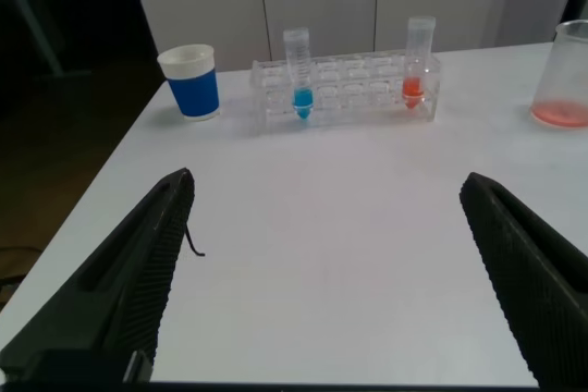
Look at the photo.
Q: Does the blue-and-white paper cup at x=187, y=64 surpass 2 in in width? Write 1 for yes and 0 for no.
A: 1
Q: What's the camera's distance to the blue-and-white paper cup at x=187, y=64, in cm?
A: 46.5 cm
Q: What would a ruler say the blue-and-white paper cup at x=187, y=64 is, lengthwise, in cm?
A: 10.6 cm
